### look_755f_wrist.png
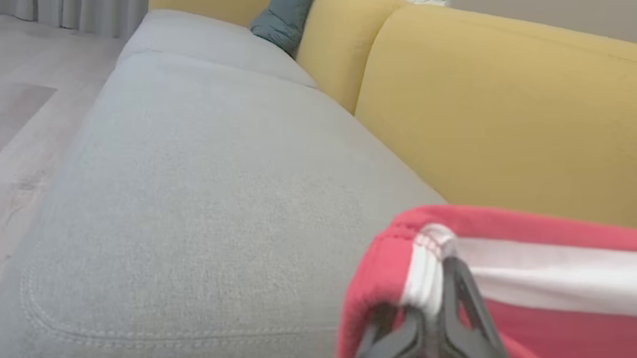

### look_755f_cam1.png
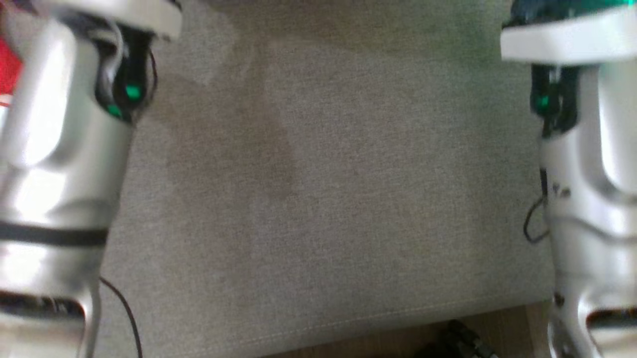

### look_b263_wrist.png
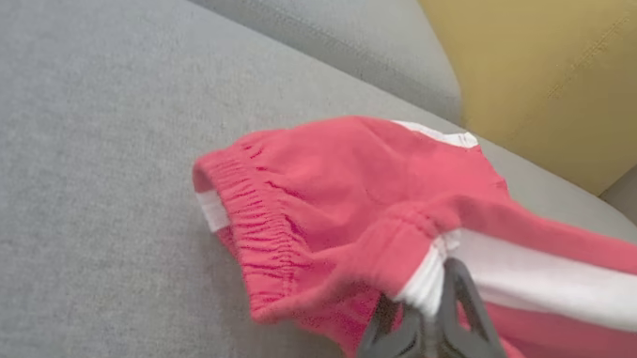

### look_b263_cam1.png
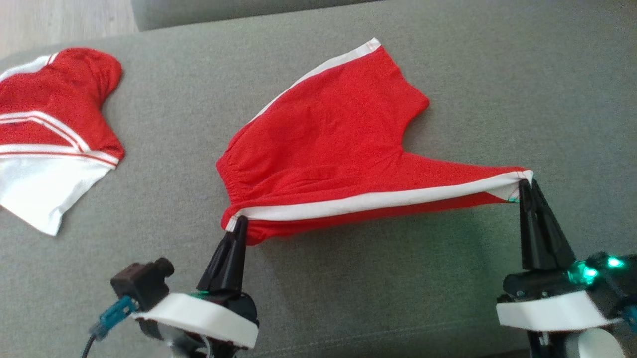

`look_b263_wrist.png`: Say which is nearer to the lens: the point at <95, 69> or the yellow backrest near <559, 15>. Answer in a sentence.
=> The point at <95, 69> is the nearer one.
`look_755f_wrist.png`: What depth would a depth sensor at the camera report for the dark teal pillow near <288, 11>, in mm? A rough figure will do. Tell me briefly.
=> About 2179 mm.
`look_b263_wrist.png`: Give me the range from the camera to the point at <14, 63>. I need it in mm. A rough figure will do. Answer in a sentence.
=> The camera is 252 mm from the point at <14, 63>.
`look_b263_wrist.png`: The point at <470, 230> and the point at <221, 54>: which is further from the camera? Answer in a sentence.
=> The more distant is the point at <221, 54>.
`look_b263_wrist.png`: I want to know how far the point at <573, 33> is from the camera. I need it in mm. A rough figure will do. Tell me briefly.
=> 618 mm.
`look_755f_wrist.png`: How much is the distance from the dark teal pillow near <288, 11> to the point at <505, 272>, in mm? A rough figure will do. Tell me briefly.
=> Close to 2212 mm.
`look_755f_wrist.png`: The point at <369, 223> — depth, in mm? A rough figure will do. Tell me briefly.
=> Estimated at 545 mm.
